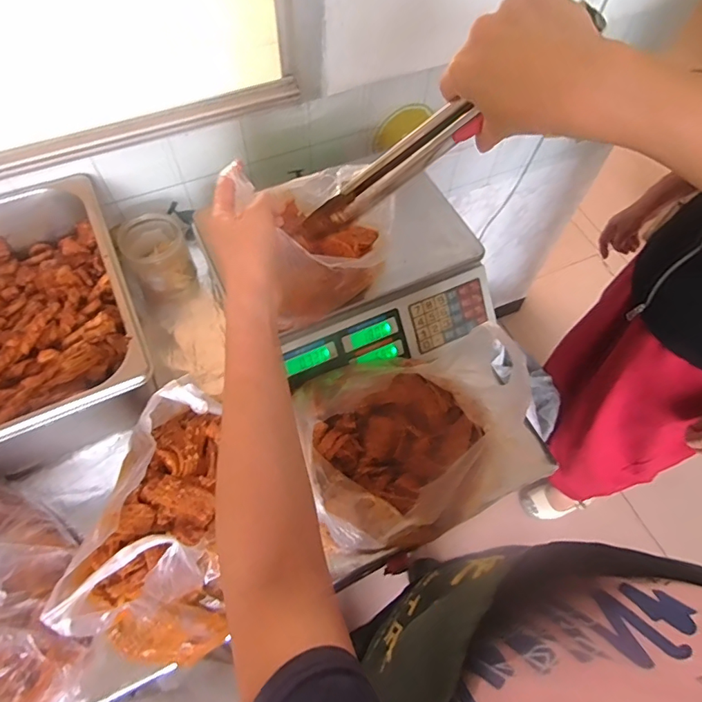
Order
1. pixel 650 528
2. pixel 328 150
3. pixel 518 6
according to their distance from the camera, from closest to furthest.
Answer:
pixel 518 6
pixel 328 150
pixel 650 528

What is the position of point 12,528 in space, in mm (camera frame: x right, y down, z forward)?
(-346, 181, 486)

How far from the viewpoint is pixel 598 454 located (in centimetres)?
103.5

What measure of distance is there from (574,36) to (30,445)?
64.5 centimetres

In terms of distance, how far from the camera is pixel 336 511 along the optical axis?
1.629ft

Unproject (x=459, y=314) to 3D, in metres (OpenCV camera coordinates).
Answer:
(0.146, -0.049, 0.644)

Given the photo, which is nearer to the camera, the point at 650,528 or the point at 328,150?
the point at 328,150

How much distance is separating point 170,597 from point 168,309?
408mm

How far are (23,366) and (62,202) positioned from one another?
0.228 m

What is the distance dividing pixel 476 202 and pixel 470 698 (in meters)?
0.961

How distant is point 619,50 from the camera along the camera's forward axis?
269 millimetres

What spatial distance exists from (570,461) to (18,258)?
116.2cm

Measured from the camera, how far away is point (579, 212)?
1726 millimetres

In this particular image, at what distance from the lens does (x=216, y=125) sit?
64.0cm

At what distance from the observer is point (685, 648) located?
0.231m

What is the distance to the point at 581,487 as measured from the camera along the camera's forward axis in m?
1.178

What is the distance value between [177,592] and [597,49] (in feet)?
1.653

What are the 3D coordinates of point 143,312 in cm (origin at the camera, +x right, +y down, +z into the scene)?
(-30.3, -5.6, 69.5)

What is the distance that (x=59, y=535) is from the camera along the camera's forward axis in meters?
0.504

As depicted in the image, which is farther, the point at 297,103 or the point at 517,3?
the point at 297,103

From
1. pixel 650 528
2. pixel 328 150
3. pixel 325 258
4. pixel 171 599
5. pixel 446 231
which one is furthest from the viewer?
pixel 650 528

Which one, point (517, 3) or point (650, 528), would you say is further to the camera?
point (650, 528)

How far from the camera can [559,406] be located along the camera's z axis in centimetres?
110.4
